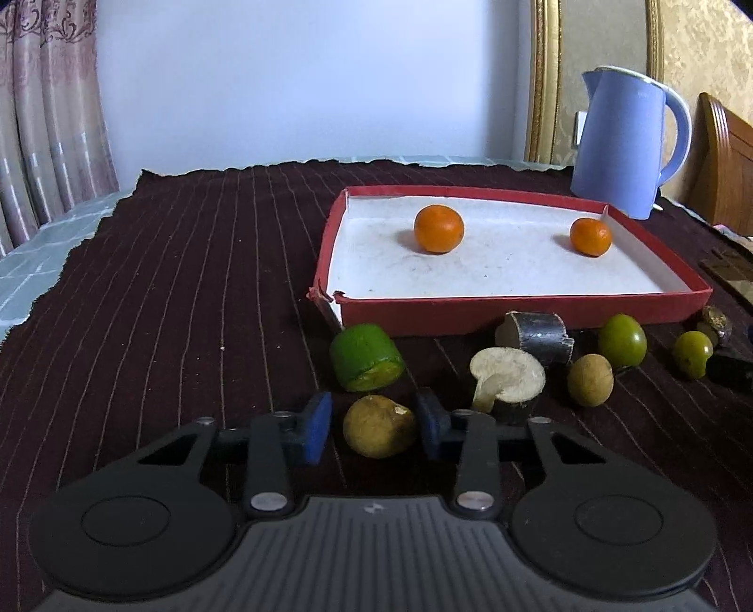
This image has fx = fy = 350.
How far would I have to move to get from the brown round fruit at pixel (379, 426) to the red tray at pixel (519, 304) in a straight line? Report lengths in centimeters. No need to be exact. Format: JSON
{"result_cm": 11}
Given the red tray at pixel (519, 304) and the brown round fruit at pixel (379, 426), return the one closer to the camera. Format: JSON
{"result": "brown round fruit"}
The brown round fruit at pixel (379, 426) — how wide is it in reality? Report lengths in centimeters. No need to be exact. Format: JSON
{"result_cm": 3}
